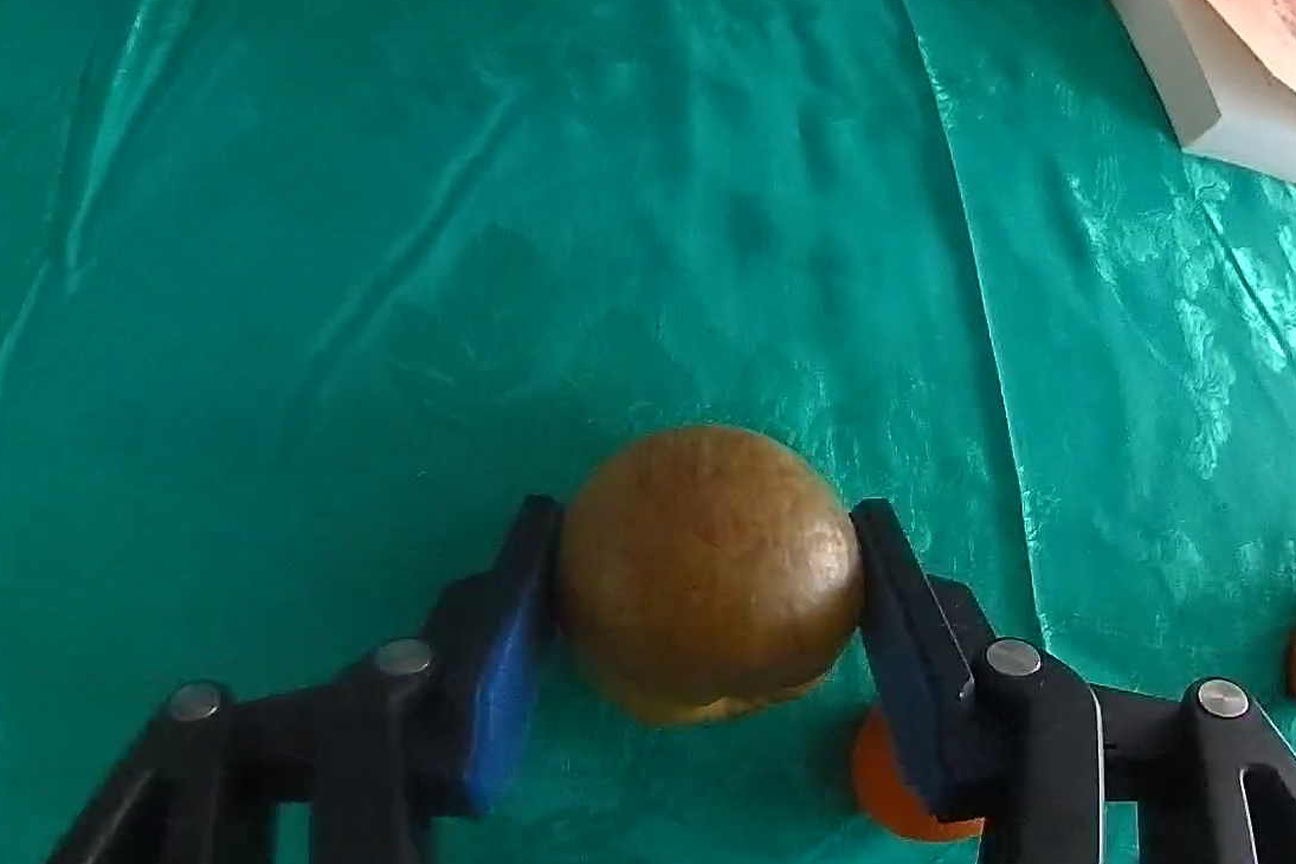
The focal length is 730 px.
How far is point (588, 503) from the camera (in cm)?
10.2
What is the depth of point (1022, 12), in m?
0.222
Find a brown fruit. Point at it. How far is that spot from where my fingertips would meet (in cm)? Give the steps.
Where the fingertips would meet: at (701, 522), depth ≈ 13.1 cm
Brown fruit: at (708, 591), depth ≈ 9.0 cm
Ahead = object depth - fingertip depth = 9.0 - 13.1 = -4.1 cm
Right of the fingertips ≈ 0.1 cm
Down from the fingertips ≈ -0.1 cm
Distance = sqrt(ahead^2 + right^2 + down^2) = sqrt((-4.1)^2 + 0.1^2 + (-0.1)^2) = 4.1 cm
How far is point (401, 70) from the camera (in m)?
0.157
